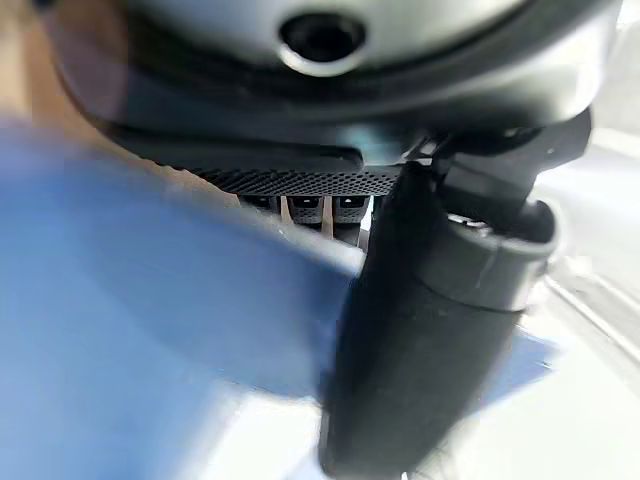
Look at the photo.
**Which sits in front relative to the camera, pixel x=347, y=331 or pixel x=206, y=296? Return JSON.**
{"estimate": "pixel x=347, y=331"}

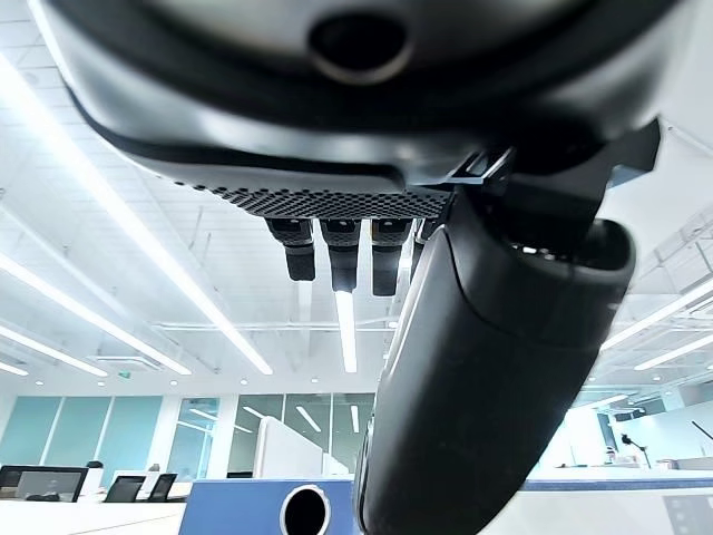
**Which sits in front relative to the camera, pixel x=149, y=119 or pixel x=294, y=266? Return JSON.**
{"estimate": "pixel x=149, y=119"}

